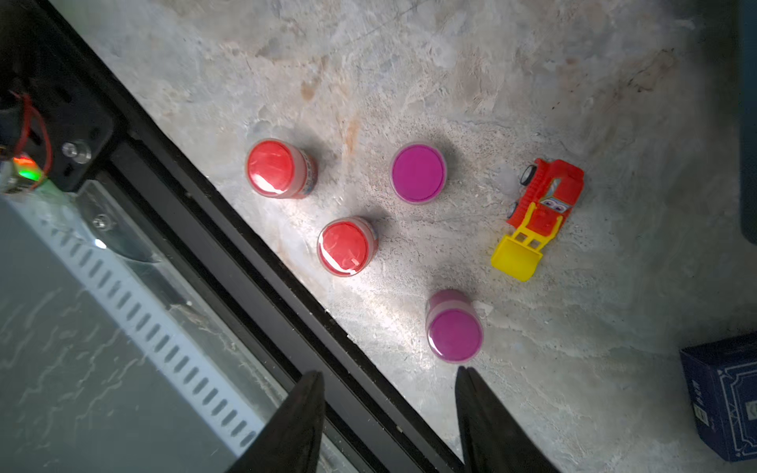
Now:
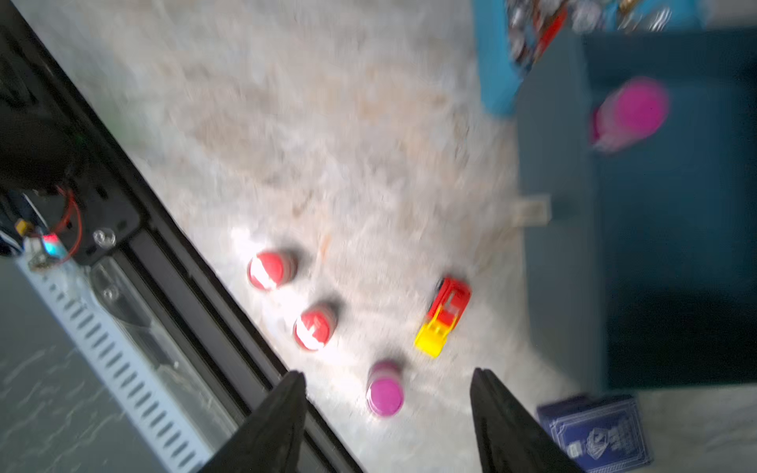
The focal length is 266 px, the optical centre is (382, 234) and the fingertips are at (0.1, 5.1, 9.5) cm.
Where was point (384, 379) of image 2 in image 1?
[450, 312]
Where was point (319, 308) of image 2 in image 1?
[351, 223]
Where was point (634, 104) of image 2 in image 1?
out of view
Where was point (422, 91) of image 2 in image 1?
out of view
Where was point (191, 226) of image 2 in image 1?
[177, 128]
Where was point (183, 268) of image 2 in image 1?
[179, 186]
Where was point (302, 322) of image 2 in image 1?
[331, 243]
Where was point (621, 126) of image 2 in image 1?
out of view
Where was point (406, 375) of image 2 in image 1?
[480, 307]
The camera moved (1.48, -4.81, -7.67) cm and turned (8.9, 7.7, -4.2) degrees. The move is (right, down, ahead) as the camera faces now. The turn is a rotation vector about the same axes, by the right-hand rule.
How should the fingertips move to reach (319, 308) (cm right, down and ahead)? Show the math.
Match in image 1: (351, 223)
Lens distortion: small, but non-square pixels can throw off triangulation
Depth by eye ≈ 24.9 cm
Right of the camera ≈ -6.0 cm
Down from the camera ≈ 6.5 cm
Offset = (right, down, depth) - fingertips = (-6.0, 6.5, 24.9) - (0.1, 5.1, 9.5) = (-6.1, 1.4, 15.4) cm
Would the fingertips close on that exact spot? no
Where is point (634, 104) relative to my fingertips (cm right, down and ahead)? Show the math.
Match in image 1: out of view, so can't triangulate
Depth by eye ≈ 17.1 cm
Right of the camera ≈ 16.2 cm
Down from the camera ≈ -7.8 cm
Offset = (right, down, depth) - fingertips = (16.2, -7.8, 17.1) - (0.1, 5.1, 9.5) = (16.1, -12.9, 7.6) cm
Would the fingertips close on that exact spot? no
